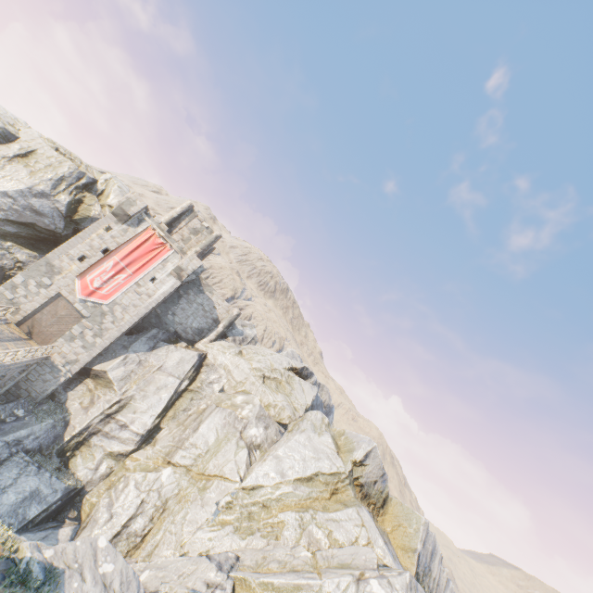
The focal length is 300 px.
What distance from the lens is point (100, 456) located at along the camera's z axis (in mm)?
22359

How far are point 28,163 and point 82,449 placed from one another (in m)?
25.8

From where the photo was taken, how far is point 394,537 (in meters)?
21.9

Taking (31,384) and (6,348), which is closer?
(6,348)

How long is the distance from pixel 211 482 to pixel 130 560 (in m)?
5.36

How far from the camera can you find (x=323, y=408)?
4041cm

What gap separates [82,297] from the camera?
2602cm

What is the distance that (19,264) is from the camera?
84.8ft

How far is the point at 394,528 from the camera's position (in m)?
22.3

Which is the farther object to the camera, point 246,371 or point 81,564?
point 246,371

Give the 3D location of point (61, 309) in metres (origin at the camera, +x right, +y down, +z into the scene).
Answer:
(-20.34, 1.08, 25.67)

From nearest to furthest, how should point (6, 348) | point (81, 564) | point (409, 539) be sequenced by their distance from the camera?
point (81, 564)
point (6, 348)
point (409, 539)

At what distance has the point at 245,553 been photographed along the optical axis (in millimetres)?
15891

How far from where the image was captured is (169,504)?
1889 cm

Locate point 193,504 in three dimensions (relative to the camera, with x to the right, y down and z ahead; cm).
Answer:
(-649, 1307, 1862)

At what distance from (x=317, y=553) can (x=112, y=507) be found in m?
13.1

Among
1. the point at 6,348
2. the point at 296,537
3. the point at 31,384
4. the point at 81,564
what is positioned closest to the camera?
the point at 81,564

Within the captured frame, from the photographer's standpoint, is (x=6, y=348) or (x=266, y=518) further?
(x=6, y=348)

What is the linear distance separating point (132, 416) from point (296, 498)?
1497cm

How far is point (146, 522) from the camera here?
1800cm

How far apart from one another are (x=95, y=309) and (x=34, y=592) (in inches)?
852

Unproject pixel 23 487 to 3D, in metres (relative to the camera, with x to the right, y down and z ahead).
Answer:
(-17.39, 12.19, 18.89)

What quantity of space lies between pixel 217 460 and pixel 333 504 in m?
8.54
